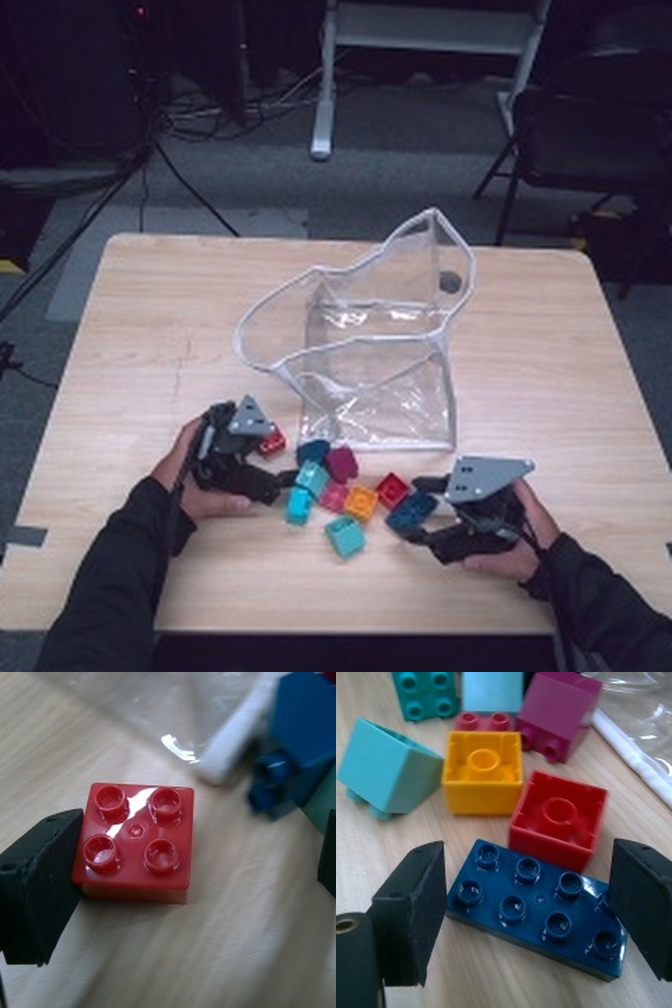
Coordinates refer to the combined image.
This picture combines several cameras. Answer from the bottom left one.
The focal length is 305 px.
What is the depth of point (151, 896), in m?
0.091
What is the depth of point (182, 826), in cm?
8.3
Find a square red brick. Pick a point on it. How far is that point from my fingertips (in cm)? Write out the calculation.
Where the fingertips would meet: pixel (199, 827), depth ≈ 10.8 cm
Square red brick: pixel (136, 842), depth ≈ 8.2 cm
Ahead = object depth − fingertip depth = 8.2 − 10.8 = -2.6 cm
Right of the fingertips ≈ -1.8 cm
Down from the fingertips ≈ 0.5 cm
Straight-line distance = √(ahead² + right² + down²) = √((-2.6)² + (-1.8)² + 0.5²) = 3.2 cm
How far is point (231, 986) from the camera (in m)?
0.087
